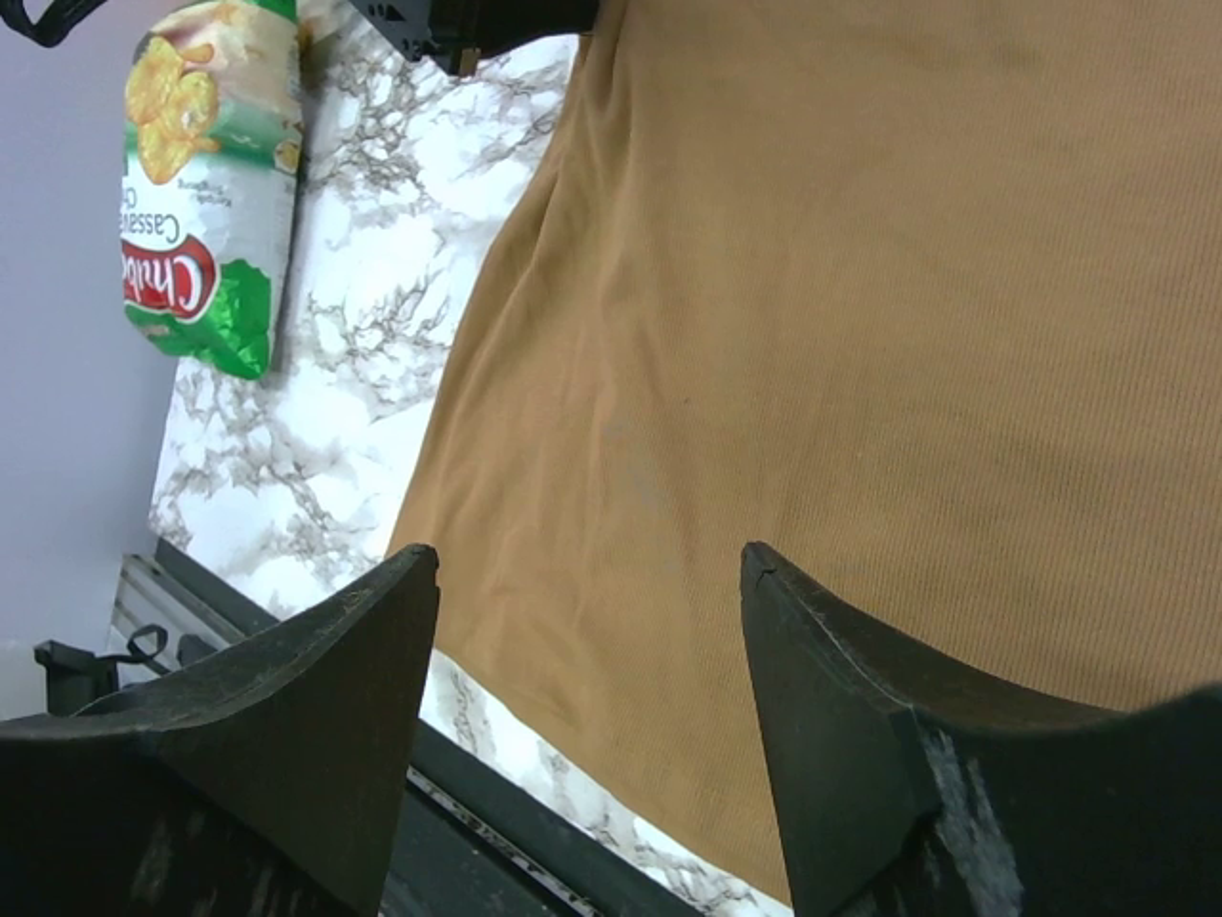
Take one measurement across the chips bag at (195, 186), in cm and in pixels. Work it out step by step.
Real size ≈ 11.5 cm
Opposite edges: (124, 184), (293, 189)
Apparent size = √((293 − 124)² + (189 − 184)²) = 169 px
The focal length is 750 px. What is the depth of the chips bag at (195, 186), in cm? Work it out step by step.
Depth = focal length × real size / apparent size = 750 × 11.5 / 169 = 51.0 cm
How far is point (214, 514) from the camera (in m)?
0.59
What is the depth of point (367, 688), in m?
0.11
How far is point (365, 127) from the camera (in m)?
0.50
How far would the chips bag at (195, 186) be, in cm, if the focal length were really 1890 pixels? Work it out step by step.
Depth = focal length × real size / apparent size = 1890 × 11.5 / 169 = 128.6 cm
